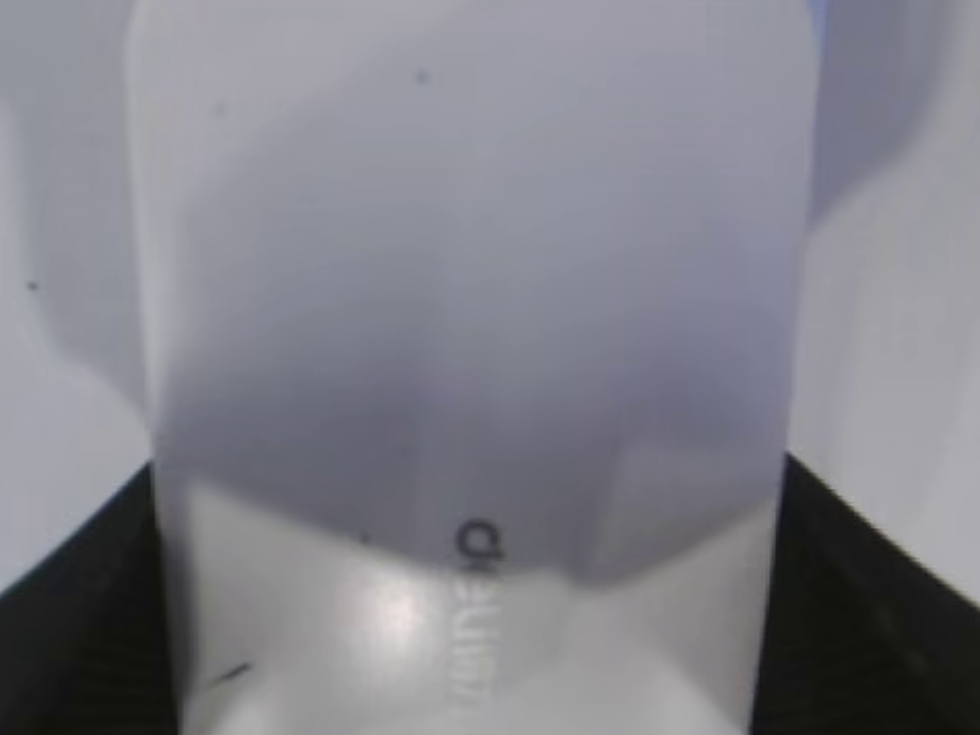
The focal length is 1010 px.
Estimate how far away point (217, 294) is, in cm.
9.0
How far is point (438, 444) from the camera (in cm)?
9.5
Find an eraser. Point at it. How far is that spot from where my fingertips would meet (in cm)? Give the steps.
Where the fingertips would meet: at (469, 504), depth: about 12.1 cm
Eraser: at (465, 186), depth: about 9.0 cm
Ahead = object depth - fingertip depth = 9.0 - 12.1 = -3.1 cm
Right of the fingertips: about 0.0 cm
Down from the fingertips: about -3.5 cm
Straight-line distance = sqrt(ahead^2 + right^2 + down^2) = sqrt((-3.1)^2 + 0.0^2 + (-3.5)^2) = 4.7 cm
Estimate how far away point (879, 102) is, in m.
0.133
